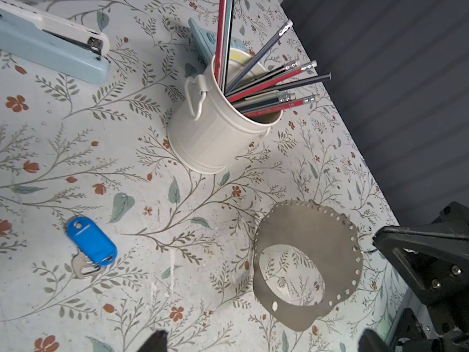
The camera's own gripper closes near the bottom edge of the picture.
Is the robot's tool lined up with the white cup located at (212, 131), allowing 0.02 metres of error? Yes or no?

No.

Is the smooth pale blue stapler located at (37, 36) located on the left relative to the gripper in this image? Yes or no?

Yes.

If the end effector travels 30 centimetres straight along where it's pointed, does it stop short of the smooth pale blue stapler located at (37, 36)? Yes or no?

No.

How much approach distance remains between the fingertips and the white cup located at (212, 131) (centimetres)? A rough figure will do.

24 centimetres forward.

